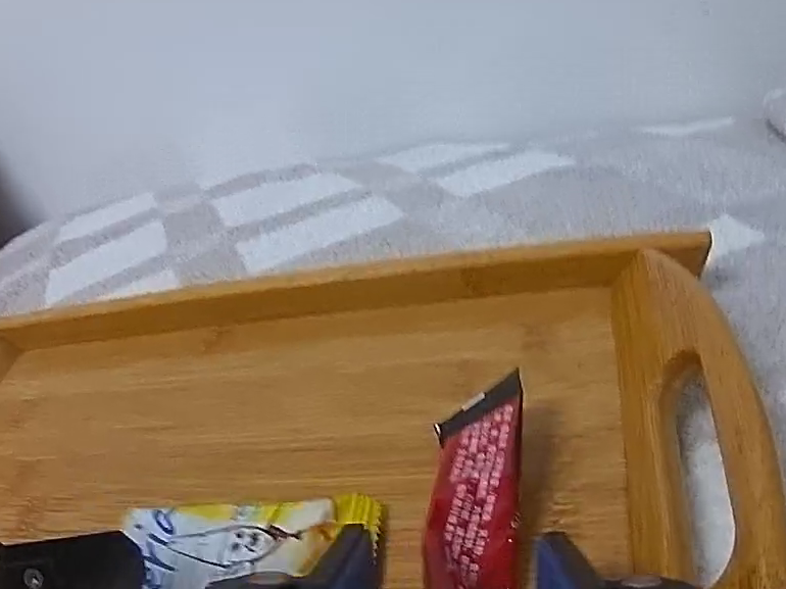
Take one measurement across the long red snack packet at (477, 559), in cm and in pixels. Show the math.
Actual span ≈ 2.3 cm
Edges: (423, 559), (515, 560)
Span in the image = √((515 − 423)² + (560 − 559)²) = 92 px
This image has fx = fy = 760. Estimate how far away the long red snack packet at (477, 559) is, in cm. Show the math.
Depth = focal length × actual span / span in the image = 760 × 2.3 / 92 = 19.0 cm
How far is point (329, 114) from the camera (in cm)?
59.4
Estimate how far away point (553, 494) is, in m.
0.220
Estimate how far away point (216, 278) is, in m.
0.406
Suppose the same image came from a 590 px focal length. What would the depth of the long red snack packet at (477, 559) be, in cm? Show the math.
Depth = focal length × actual span / span in the image = 590 × 2.3 / 92 = 14.8 cm
